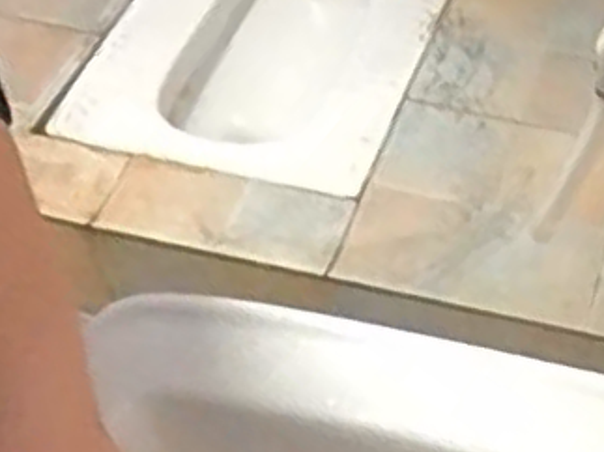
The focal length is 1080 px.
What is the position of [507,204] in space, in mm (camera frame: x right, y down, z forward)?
(236, -25, 1233)

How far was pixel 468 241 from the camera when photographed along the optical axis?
1.244 meters

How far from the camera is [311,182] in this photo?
1324mm

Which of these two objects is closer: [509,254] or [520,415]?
[520,415]

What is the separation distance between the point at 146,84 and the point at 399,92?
344 mm

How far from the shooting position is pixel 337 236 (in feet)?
4.217

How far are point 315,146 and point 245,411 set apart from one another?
929 millimetres

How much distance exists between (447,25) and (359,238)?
1.175 feet

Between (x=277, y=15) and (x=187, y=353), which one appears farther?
(x=277, y=15)

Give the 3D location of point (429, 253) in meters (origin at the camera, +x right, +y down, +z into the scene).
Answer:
(0.147, 0.032, 1.251)

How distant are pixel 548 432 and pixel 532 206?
809 millimetres

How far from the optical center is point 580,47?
143.7cm

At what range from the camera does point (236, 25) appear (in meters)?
1.595

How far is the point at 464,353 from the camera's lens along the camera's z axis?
0.472 metres

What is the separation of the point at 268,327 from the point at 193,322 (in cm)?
3.1

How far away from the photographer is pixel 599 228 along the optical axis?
1.263 metres

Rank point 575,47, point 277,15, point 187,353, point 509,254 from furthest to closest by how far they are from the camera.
point 277,15 > point 575,47 > point 509,254 > point 187,353

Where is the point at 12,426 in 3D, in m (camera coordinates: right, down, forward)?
(-0.078, 0.057, 0.330)

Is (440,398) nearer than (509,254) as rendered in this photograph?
Yes

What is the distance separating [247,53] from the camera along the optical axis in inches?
61.32

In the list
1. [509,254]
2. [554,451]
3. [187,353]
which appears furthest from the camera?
[509,254]

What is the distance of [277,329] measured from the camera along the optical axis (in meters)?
0.490

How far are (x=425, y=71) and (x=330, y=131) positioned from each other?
0.509 ft
